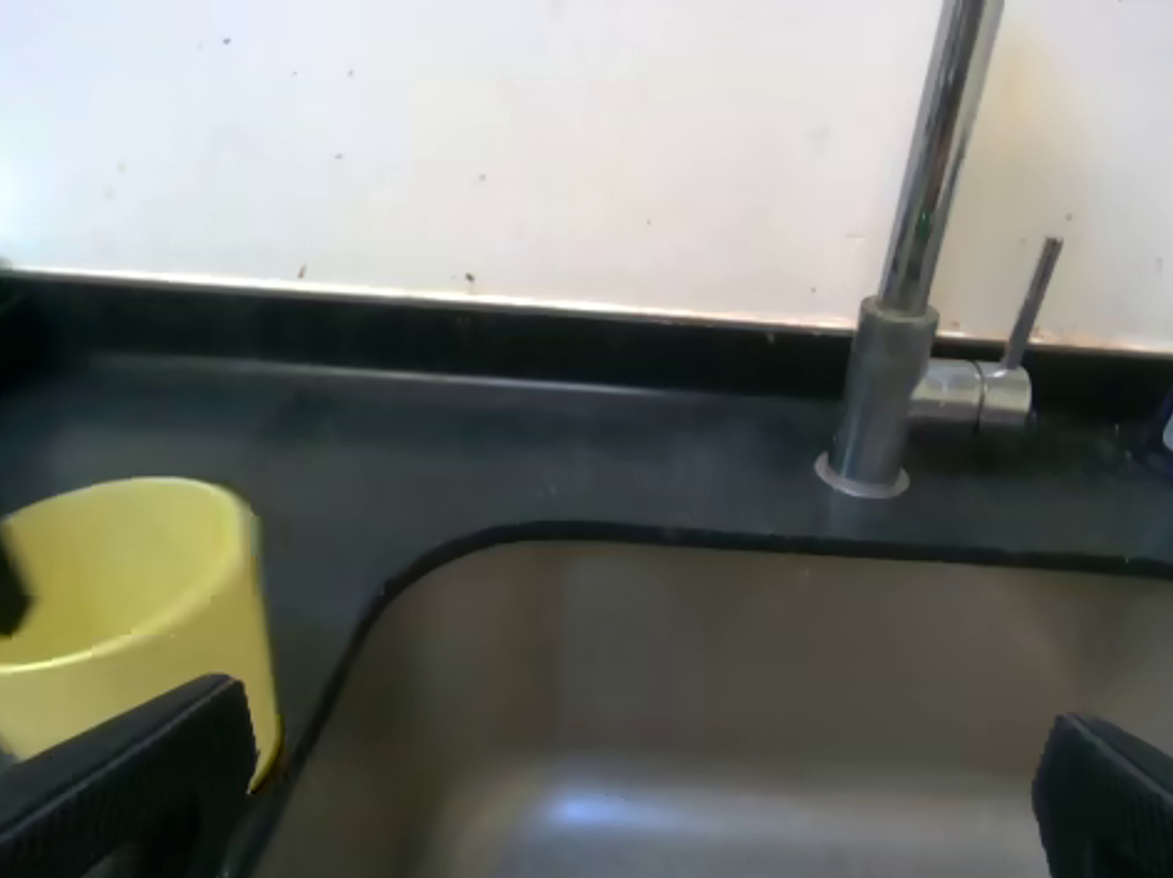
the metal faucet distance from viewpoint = 38.7 centimeters.
